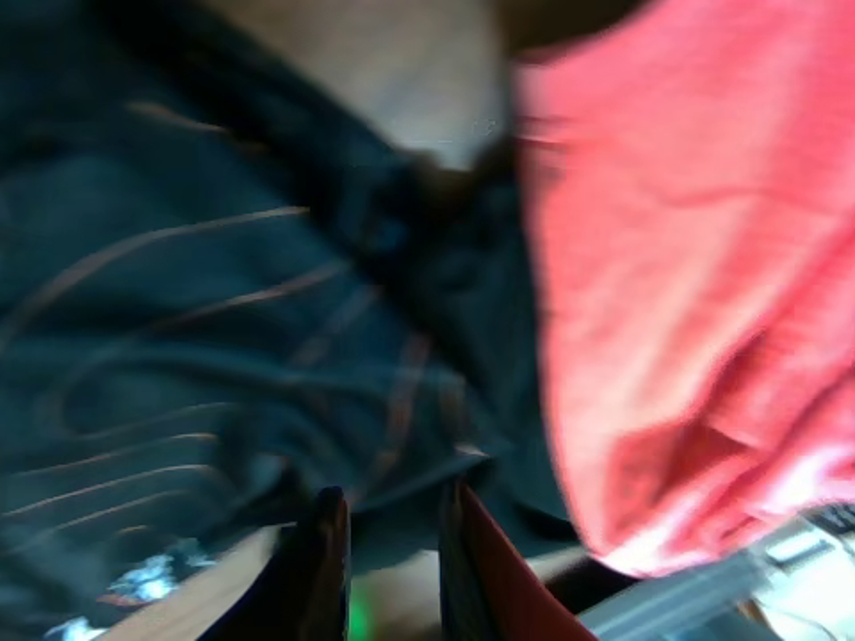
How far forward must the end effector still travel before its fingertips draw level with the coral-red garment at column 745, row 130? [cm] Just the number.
7.0
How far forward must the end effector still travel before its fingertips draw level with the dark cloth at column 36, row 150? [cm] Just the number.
5.6
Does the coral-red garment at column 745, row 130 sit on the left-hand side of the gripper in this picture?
No.
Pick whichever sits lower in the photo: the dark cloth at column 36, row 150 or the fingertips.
The fingertips.
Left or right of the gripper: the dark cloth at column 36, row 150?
left
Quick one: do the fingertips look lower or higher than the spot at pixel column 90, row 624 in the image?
Higher.
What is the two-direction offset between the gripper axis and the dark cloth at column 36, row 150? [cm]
left 7.7, then up 5.3
